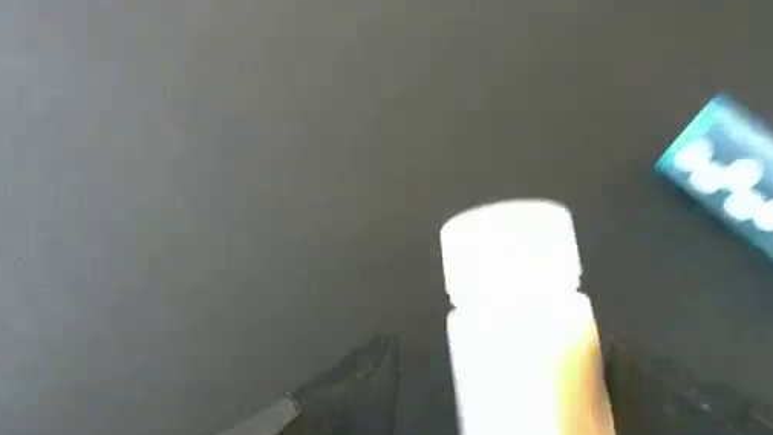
In terms of actual size, which is smaller: the white bottle at [524, 346] or the white cap at [510, 253]? the white cap
The white cap at [510, 253] won't move. To reach it, does the white bottle at [524, 346] go up or down in the image? up
In which direction, left or right, would the white cap at [510, 253] need to slide to be horizontally centred in this wrist-camera image? left
